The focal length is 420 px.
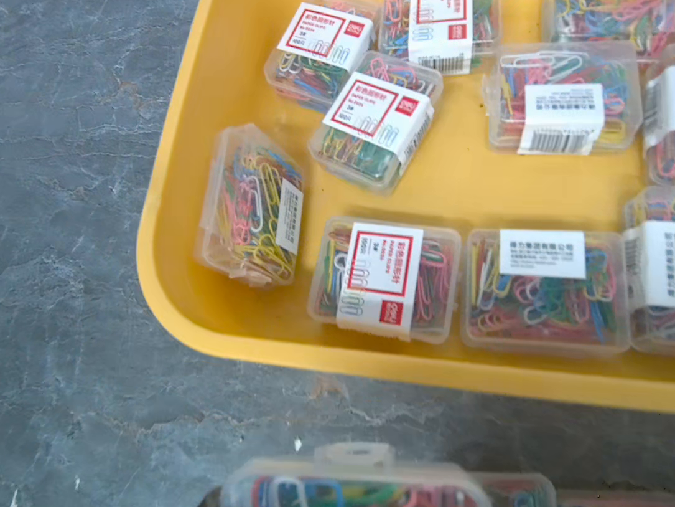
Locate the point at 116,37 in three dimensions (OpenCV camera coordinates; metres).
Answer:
(-0.174, -0.159, 0.342)

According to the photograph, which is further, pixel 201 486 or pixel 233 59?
pixel 233 59

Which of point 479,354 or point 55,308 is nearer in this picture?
point 479,354

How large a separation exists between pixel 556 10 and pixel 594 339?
0.549 ft

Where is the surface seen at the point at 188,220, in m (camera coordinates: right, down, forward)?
(-0.069, -0.014, 0.199)

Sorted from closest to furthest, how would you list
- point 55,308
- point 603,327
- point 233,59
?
point 603,327
point 233,59
point 55,308

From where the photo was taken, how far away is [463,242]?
0.719 feet

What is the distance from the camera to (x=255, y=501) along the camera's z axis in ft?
0.218

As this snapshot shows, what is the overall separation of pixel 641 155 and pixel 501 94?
0.078m

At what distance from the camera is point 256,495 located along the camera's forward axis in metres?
0.067

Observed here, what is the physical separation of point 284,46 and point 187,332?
176 mm

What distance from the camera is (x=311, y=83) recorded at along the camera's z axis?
0.253 m

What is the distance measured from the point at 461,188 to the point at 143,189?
0.205 m

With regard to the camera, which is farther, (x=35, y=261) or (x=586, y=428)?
(x=35, y=261)

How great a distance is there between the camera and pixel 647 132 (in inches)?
8.08

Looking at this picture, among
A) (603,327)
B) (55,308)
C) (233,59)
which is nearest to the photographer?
(603,327)

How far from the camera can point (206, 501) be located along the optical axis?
0.236 ft

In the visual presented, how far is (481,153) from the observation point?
0.233 m

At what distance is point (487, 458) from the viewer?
0.619ft

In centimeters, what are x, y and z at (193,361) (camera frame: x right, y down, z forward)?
(-8.1, 5.7, 23.6)

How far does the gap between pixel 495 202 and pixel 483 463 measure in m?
0.122

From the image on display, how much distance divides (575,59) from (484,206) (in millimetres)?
82

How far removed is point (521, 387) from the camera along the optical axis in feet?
0.428
